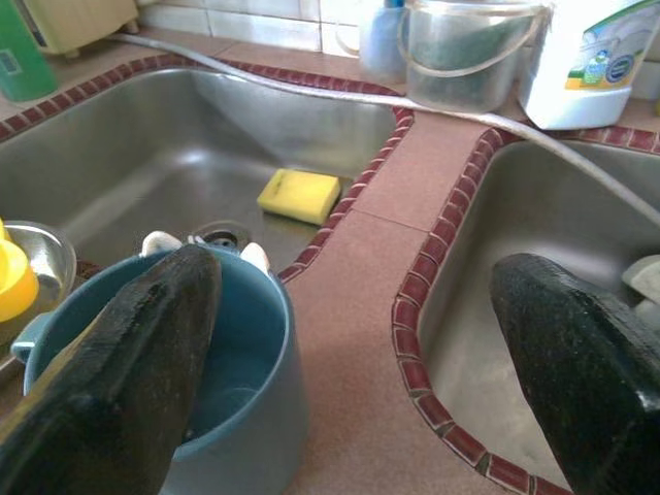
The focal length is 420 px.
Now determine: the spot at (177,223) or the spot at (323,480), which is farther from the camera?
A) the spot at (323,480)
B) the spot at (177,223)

B

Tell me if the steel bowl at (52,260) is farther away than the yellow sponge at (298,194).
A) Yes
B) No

B

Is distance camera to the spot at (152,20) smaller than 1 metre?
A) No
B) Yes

B

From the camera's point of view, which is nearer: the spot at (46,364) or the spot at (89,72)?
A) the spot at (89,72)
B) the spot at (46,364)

B

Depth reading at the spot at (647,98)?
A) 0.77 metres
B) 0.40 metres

B

